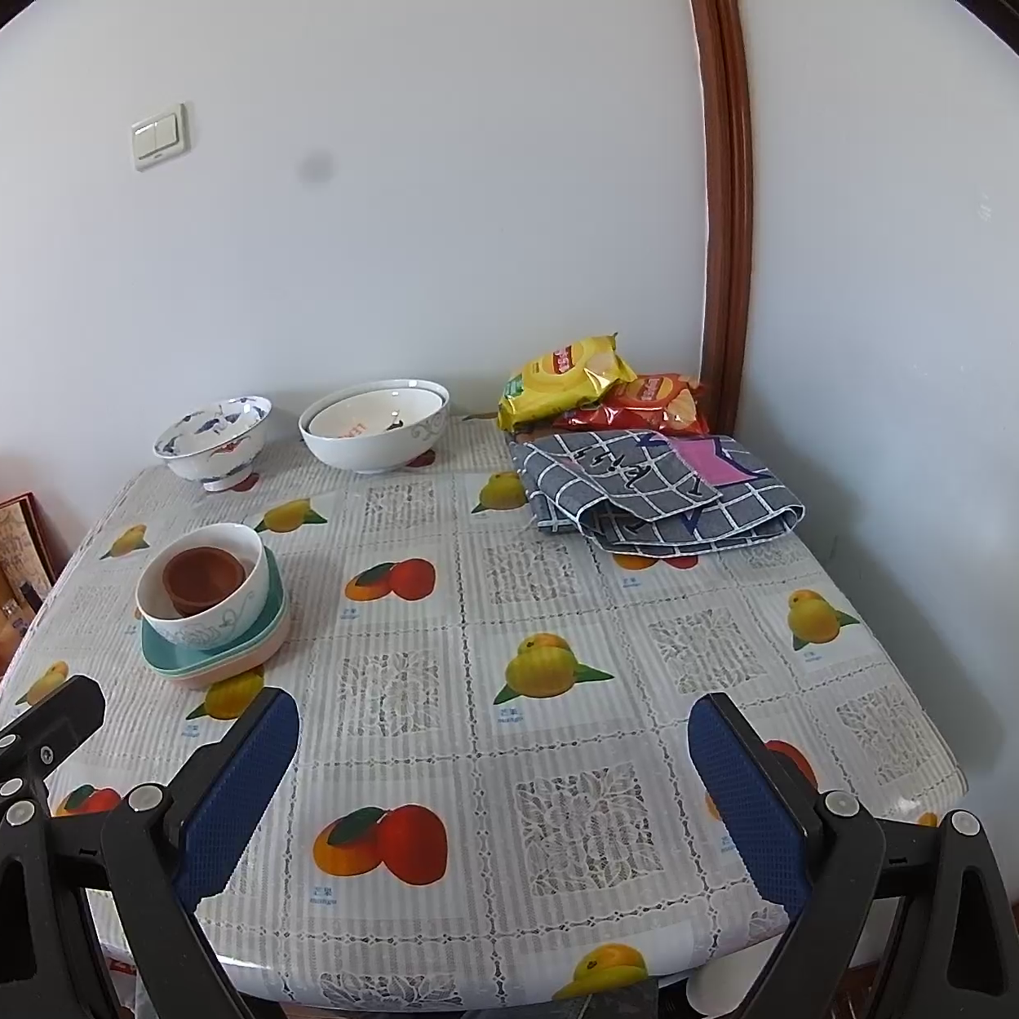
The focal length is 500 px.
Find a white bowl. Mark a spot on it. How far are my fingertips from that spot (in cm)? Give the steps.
Where the fingertips would meet: pixel (498, 695), depth ≈ 12.9 cm
White bowl: pixel (383, 443), depth ≈ 55.3 cm
Forward = object depth − fingertip depth = 55.3 − 12.9 = 42.4 cm
Right of the fingertips ≈ -12.8 cm
Down from the fingertips ≈ -16.5 cm
Straight-line distance = √(forward² + right² + down²) = √(42.4² + (-12.8)² + (-16.5)²) = 47.3 cm
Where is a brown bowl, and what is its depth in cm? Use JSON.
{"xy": [201, 576], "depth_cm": 37.8}
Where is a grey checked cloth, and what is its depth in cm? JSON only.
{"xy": [636, 491], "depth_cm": 49.3}
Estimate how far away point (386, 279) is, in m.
0.621
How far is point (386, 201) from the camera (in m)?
0.552
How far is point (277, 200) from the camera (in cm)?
52.1
